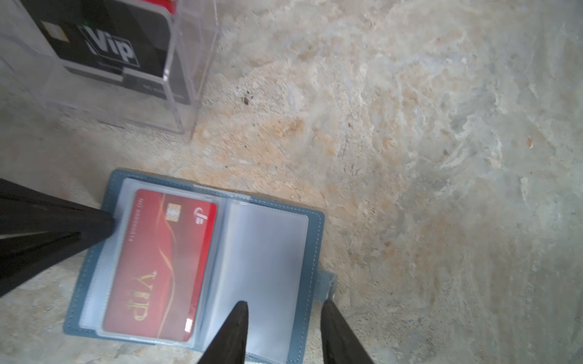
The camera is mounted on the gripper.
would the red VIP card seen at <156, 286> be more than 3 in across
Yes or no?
No

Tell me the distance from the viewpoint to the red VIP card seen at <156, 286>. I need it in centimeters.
That's 13.4 cm.

